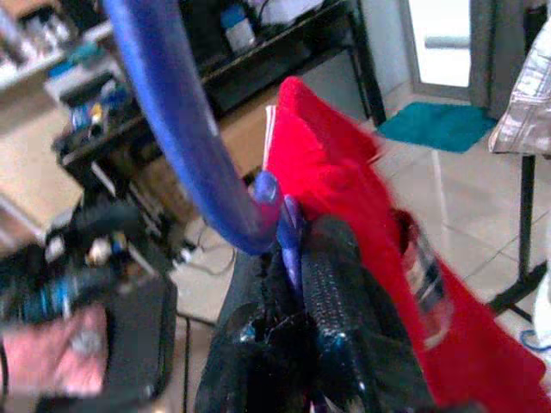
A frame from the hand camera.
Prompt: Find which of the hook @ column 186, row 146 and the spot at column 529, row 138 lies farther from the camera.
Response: That's the spot at column 529, row 138.

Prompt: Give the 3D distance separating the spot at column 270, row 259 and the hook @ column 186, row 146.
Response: Approximately 2.8 cm.

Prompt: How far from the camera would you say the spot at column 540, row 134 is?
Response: Maybe 50.7 cm.

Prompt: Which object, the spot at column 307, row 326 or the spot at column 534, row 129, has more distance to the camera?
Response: The spot at column 534, row 129 is further away.

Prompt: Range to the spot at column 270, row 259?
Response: That's 7.2 cm.

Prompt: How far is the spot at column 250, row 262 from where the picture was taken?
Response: Around 7.1 cm.

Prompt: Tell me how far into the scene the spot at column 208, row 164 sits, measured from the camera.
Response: Approximately 6.1 cm.

